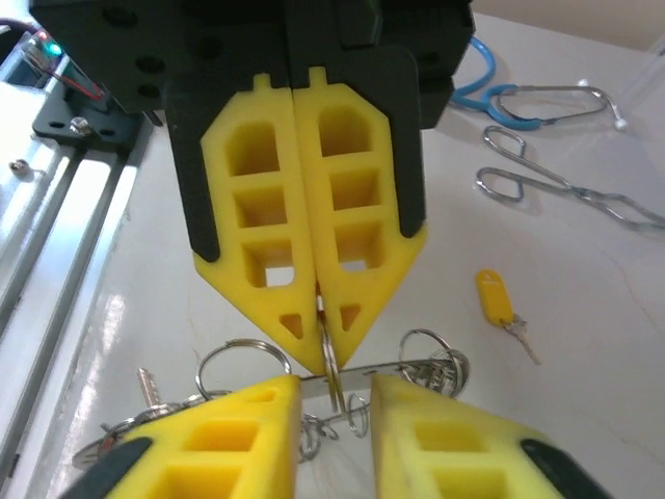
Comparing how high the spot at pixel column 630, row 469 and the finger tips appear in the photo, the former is lower.
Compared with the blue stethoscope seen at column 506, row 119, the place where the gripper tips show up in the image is lower.
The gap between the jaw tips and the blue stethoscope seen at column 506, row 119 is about 42.2 centimetres.
